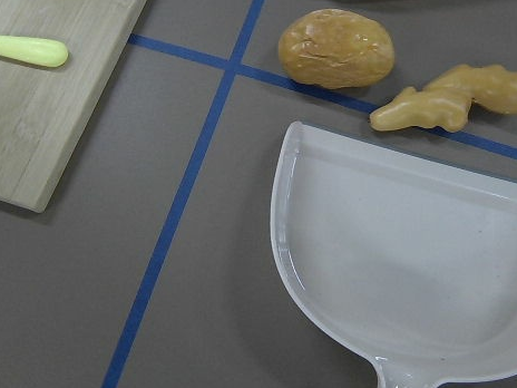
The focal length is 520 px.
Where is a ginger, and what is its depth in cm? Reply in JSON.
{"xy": [493, 87], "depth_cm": 42.0}
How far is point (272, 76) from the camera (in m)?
0.444
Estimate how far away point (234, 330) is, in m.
0.378
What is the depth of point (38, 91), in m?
0.410
